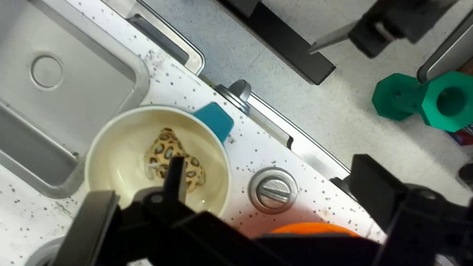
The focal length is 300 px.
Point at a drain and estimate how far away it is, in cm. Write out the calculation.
Location: (47, 70)
Edge pixels: (46, 55), (46, 88)
Span in the image = 88 - 55 = 33 px
Physical span ≈ 4.2 cm
Depth = focal length · physical span / span in the image = 300 · 4.2 / 33 = 38.2 cm
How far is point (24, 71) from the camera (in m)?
0.389
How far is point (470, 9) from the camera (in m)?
0.855
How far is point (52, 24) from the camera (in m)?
0.379
